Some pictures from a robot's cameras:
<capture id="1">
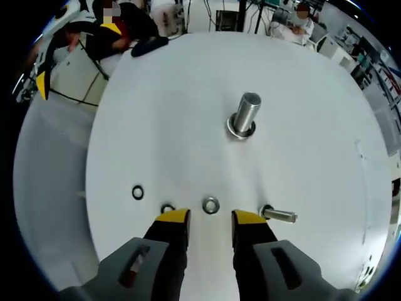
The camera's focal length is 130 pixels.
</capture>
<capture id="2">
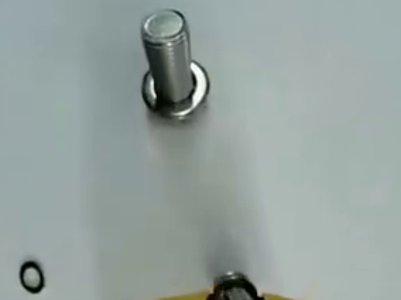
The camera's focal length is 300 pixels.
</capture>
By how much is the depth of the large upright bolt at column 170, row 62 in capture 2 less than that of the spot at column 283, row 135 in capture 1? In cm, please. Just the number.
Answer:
4.6
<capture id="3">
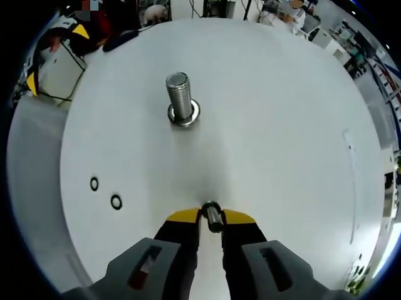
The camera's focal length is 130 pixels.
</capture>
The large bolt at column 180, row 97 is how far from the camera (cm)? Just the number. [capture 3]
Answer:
10.1
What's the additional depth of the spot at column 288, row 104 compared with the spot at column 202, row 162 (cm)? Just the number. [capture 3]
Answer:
2.7
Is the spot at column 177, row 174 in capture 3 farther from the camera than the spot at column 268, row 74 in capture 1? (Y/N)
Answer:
N
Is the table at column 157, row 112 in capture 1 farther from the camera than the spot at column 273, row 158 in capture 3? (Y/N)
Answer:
Y
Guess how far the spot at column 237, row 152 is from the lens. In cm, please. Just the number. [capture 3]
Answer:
14.8
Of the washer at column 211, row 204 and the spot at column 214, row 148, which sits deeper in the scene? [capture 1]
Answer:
spot at column 214, row 148
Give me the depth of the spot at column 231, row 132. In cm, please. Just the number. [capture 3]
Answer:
15.3
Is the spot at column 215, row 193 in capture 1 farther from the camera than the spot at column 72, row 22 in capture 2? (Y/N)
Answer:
N
